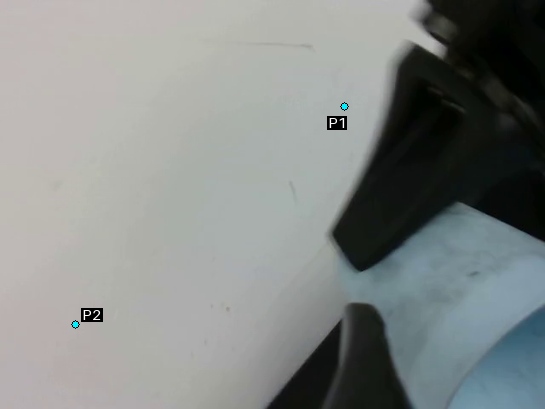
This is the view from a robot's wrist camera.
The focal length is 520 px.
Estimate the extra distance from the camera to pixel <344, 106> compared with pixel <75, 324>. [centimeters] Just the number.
11.7

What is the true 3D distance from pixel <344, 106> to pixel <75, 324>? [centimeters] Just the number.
37.0

